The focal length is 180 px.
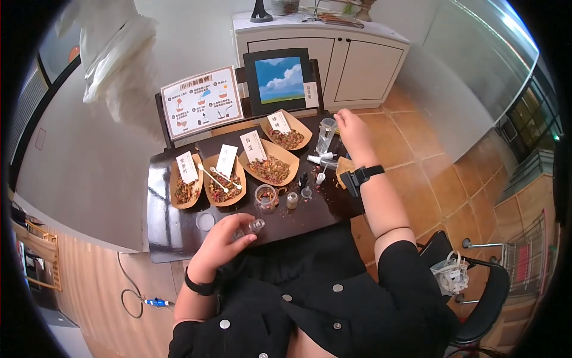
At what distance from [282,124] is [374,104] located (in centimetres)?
142.6

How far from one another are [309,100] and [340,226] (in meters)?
0.479

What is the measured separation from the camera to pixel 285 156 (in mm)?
570

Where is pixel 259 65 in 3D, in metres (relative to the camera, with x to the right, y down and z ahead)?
(-0.102, -0.419, 0.575)

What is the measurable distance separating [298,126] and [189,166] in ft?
1.284

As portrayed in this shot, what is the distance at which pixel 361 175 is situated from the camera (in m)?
0.402

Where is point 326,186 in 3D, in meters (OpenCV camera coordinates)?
(0.118, 0.019, 0.546)

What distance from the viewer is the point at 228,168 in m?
0.539

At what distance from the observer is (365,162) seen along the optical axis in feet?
1.303

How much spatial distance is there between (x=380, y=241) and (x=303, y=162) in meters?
0.340

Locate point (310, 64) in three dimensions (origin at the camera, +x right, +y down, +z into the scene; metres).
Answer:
(0.091, -0.453, 0.611)

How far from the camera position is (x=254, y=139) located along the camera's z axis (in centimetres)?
56.1

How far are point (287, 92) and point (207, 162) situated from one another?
389mm

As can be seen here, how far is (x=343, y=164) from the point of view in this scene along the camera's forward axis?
0.570 meters

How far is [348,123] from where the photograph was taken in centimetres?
40.8

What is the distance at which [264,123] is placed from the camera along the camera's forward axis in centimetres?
61.9

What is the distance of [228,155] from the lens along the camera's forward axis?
1.778 feet

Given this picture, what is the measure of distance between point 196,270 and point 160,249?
0.261 meters
